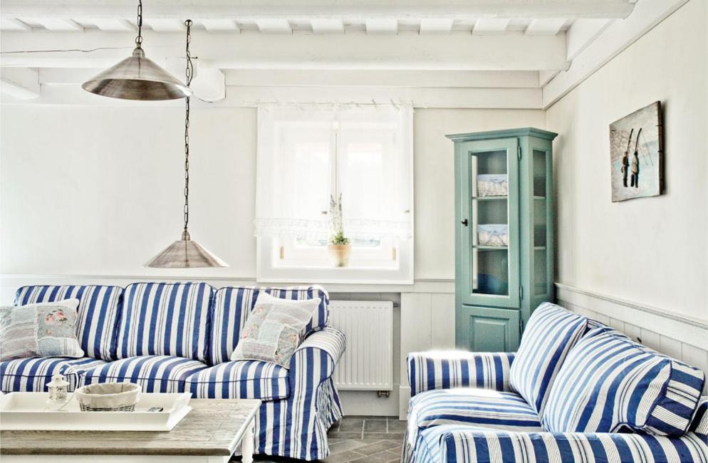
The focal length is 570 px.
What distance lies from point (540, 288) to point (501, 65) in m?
1.39

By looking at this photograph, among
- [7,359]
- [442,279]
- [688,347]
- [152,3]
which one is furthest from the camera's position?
[442,279]

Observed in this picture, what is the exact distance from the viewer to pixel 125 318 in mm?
3691

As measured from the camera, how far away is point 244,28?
3.46 metres

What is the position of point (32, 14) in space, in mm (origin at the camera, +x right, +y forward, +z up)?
(-1590, 2842, 1072)

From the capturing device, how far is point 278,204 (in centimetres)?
417

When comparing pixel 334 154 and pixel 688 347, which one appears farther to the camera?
pixel 334 154

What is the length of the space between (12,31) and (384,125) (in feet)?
8.02

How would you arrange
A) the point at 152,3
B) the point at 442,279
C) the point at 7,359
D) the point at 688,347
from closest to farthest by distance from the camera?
1. the point at 688,347
2. the point at 152,3
3. the point at 7,359
4. the point at 442,279

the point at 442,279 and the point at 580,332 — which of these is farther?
the point at 442,279

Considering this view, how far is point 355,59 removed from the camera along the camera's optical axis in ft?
11.4

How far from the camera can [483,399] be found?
2664 millimetres

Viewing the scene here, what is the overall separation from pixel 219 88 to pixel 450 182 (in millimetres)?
1766

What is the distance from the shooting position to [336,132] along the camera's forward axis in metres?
4.20

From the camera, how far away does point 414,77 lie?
415cm

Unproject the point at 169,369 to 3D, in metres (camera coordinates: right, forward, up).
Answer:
(-1.03, 3.22, -0.77)

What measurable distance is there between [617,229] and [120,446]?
2.39 meters

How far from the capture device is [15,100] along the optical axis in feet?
14.1

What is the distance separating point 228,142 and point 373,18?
1.71 m

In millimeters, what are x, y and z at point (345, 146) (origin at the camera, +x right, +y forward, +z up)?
(-65, 4215, 624)

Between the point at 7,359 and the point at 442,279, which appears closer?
the point at 7,359

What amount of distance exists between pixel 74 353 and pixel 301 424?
150 cm

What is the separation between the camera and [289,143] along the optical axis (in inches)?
169
